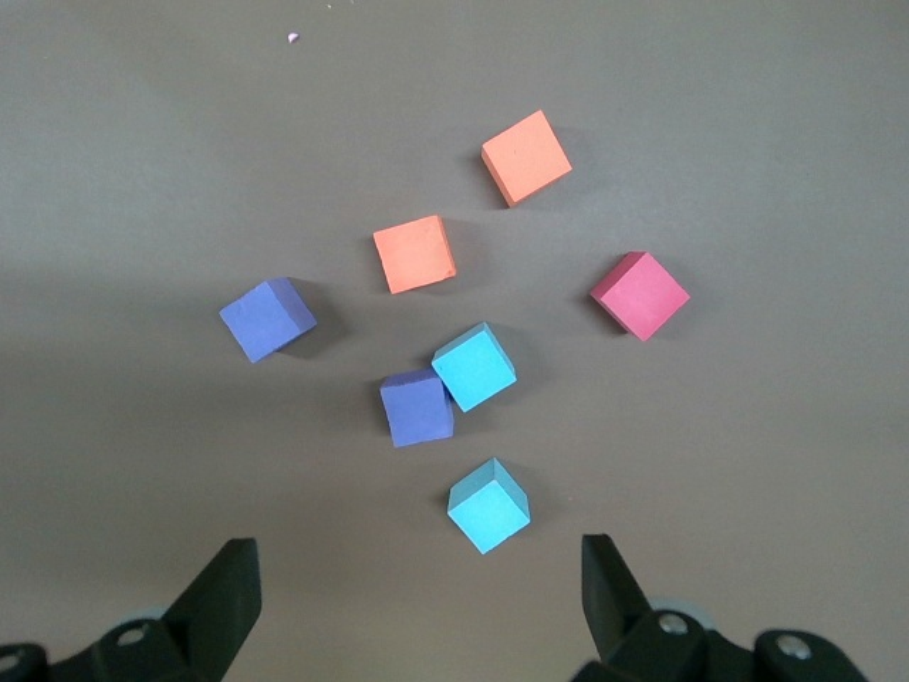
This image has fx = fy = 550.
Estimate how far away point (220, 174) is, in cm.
56.0
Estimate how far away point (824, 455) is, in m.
0.580
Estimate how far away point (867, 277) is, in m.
0.546
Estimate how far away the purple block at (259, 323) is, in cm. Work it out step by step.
Real size ≈ 7.6 cm
Edge pixels: (237, 338), (301, 296)
Size in the image = √((301 - 237)² + (338 - 296)²) = 77 px
Depth = focal length × real size / size in the image = 550 × 7.6 / 77 = 54.3 cm
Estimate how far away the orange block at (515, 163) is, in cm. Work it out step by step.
Real size ≈ 6.4 cm
Edge pixels: (493, 176), (557, 139)
Size in the image = √((557 - 493)² + (176 - 139)²) = 74 px
Depth = focal length × real size / size in the image = 550 × 6.4 / 74 = 47.6 cm
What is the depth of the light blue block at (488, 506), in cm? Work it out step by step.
Real size ≈ 7.3 cm
Edge pixels: (467, 477), (509, 536)
Size in the image = √((509 - 467)² + (536 - 477)²) = 72 px
Depth = focal length × real size / size in the image = 550 × 7.3 / 72 = 55.8 cm
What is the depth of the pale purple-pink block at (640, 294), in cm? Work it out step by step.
Real size ≈ 6.2 cm
Edge pixels: (616, 319), (665, 270)
Size in the image = √((665 - 616)² + (319 - 270)²) = 69 px
Depth = focal length × real size / size in the image = 550 × 6.2 / 69 = 49.4 cm
